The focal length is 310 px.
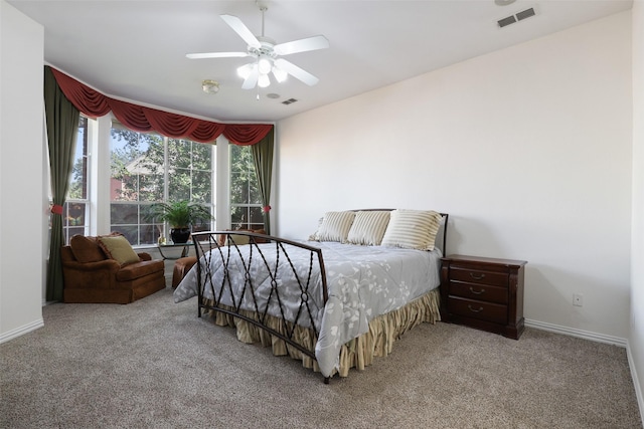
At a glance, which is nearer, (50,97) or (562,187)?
(562,187)

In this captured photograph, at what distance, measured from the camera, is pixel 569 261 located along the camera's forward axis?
8.80ft

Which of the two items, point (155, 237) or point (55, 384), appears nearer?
point (55, 384)

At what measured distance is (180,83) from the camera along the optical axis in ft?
12.9

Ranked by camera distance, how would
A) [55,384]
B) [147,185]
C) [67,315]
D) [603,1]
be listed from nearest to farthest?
[55,384], [603,1], [67,315], [147,185]

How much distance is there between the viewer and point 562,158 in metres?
2.72

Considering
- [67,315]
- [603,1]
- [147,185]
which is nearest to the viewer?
[603,1]

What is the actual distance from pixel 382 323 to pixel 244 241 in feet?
9.87

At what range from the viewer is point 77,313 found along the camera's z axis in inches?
123

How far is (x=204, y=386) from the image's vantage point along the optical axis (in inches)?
72.6

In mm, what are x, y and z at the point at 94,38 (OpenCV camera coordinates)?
(-2120, -1638, 2912)

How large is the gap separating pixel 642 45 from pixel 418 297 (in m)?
2.24

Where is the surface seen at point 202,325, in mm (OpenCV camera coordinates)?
(-1077, 1000, 2828)

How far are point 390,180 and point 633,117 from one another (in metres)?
2.18

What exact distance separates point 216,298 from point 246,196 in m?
3.13

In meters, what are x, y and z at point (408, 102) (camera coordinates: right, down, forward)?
(1.04, -1.35, 3.79)

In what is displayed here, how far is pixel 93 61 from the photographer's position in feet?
11.0

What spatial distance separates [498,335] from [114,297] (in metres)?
3.91

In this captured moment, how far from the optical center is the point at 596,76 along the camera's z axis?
259 cm

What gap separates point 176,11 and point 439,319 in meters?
3.52

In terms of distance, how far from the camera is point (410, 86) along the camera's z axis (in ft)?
12.3

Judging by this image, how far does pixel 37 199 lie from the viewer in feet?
9.04

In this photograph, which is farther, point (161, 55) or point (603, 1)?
point (161, 55)
